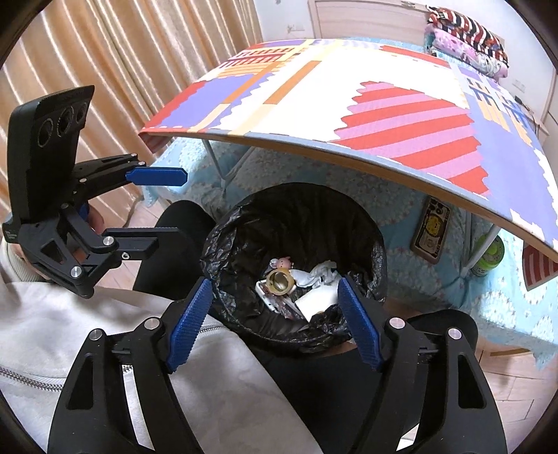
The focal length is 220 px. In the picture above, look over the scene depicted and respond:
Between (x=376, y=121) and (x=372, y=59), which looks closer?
(x=376, y=121)

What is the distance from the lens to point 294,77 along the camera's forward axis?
30.5 cm

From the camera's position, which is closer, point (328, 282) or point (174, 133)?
point (174, 133)

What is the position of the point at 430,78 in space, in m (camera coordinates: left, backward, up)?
(-0.278, -0.243, 0.272)

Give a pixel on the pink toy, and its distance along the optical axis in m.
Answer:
(284, 261), 0.428 m

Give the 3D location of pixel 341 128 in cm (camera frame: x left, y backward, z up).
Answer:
(-7.0, -21.1, 10.9)

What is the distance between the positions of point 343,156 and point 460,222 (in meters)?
0.42

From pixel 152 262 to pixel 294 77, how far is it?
43.5 centimetres

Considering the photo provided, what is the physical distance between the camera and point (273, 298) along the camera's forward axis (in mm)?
387

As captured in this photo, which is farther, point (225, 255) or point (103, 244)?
point (225, 255)

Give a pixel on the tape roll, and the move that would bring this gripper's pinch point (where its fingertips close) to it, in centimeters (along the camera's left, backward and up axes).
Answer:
(279,279), offset (-0.1, -27.4, -6.3)

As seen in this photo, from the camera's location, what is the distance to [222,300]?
272 mm

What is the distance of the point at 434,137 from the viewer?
0.18 m

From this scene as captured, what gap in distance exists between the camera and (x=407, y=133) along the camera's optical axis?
0.619 ft

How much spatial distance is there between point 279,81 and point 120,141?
4.145 ft

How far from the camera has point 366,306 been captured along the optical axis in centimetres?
8.4

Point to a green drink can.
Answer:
(489, 255)

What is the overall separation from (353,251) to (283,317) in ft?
0.54

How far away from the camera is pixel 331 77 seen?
0.28 metres

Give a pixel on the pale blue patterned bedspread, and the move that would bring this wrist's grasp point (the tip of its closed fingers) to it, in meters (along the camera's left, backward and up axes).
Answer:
(400, 206), offset (-0.275, -0.297, 0.085)

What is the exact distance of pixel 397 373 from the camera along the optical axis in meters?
0.05
